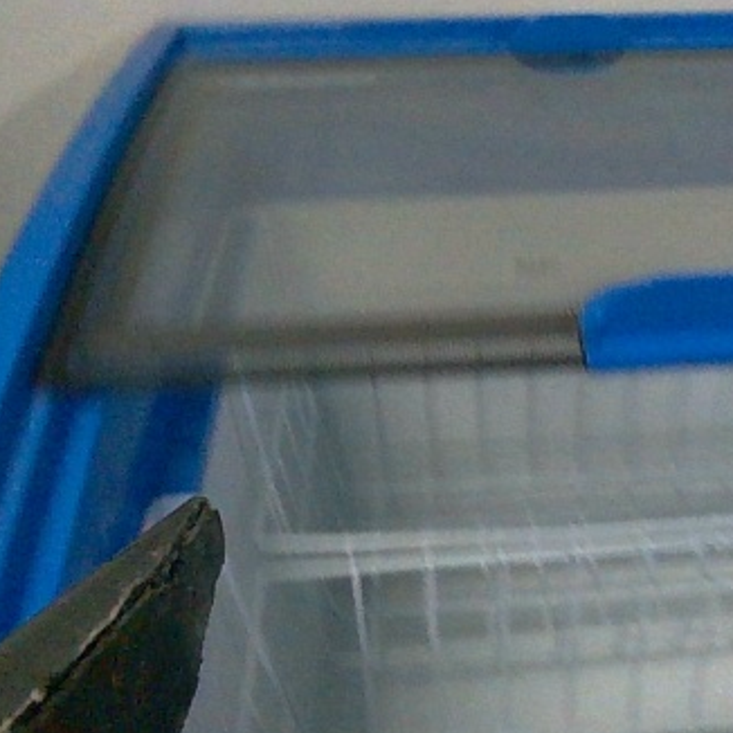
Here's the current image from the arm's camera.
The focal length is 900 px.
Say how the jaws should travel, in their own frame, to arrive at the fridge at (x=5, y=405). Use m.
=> The gripper should go 0.175 m left, 0.098 m down and 0.175 m forward.
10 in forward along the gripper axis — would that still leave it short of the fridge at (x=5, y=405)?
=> no
